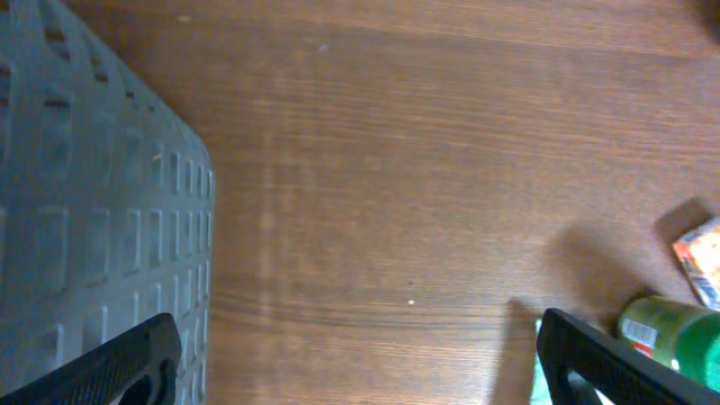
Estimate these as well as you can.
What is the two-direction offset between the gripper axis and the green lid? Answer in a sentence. To center the green lid on the tool axis, the gripper moves 23.7 centimetres to the right and 12.7 centimetres down.
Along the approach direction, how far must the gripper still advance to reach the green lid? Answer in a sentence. The forward distance from the fingertips along the gripper's pointing direction to the green lid is 11.5 centimetres.
